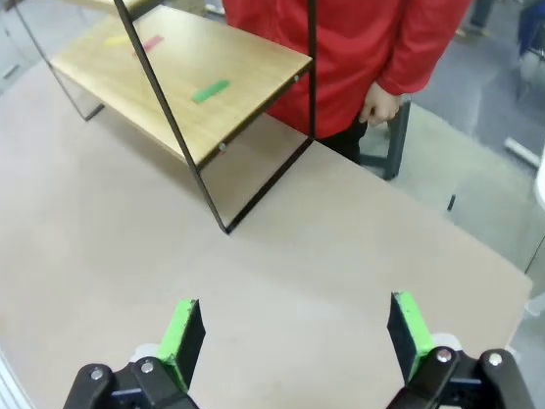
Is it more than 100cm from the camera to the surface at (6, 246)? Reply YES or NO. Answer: NO.
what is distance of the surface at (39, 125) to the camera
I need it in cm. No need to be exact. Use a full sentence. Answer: The range from the camera to the surface at (39, 125) is 64cm.
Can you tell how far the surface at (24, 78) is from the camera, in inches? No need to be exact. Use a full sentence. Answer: From the viewpoint of this photo, the surface at (24, 78) is 30in away.
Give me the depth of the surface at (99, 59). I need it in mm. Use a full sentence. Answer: The surface at (99, 59) sits 461mm from the camera.
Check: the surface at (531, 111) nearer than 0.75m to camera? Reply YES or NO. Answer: NO.
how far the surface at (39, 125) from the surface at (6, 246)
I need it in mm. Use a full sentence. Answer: The distance separating the surface at (39, 125) and the surface at (6, 246) is roughly 288mm.
